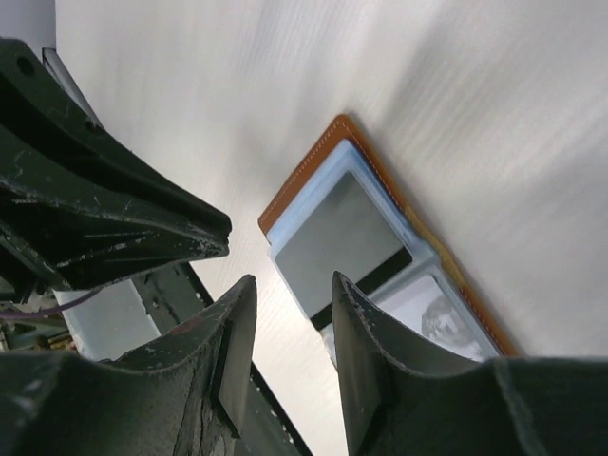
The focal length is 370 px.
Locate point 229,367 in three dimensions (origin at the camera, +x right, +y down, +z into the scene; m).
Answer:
(-0.017, 0.031, 0.083)

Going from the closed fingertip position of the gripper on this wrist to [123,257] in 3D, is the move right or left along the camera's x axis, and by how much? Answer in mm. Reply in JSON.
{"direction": "left", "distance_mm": 89}

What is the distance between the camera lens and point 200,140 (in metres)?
0.29

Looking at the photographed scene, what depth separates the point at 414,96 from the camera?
6.36 inches

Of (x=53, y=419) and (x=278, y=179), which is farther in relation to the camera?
(x=278, y=179)

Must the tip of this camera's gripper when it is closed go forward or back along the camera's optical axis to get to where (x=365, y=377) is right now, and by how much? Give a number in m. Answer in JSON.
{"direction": "back", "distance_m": 0.074}

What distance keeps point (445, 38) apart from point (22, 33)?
24.74 inches

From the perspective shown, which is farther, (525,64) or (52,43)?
(52,43)

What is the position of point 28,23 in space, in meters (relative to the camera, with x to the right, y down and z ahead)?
(-0.390, -0.294, 0.521)

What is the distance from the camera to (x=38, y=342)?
2654 millimetres

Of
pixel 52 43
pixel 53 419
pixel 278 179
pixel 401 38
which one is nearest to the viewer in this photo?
pixel 53 419

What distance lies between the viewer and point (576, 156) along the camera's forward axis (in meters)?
0.12

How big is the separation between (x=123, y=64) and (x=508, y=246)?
0.39 meters

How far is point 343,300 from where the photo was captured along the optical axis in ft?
0.37

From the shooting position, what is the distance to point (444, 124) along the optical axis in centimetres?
15.5

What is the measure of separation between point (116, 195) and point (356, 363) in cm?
12.9

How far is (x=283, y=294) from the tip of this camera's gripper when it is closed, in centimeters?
11.1

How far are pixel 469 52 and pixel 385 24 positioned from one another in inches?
1.67

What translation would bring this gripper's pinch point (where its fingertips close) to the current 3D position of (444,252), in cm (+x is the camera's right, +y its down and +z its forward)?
(6.6, -1.1, 1.5)

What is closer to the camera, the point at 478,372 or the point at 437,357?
the point at 478,372

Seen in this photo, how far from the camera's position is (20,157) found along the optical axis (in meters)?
0.13

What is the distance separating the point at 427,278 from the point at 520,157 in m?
0.06

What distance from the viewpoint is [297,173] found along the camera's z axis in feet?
0.71

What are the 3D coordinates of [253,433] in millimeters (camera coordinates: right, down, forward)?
(-44, 176, 321)

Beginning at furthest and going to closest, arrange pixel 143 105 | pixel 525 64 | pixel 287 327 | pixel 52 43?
1. pixel 52 43
2. pixel 143 105
3. pixel 287 327
4. pixel 525 64

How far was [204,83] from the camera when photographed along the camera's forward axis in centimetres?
27.3

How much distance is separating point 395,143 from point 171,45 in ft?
0.73
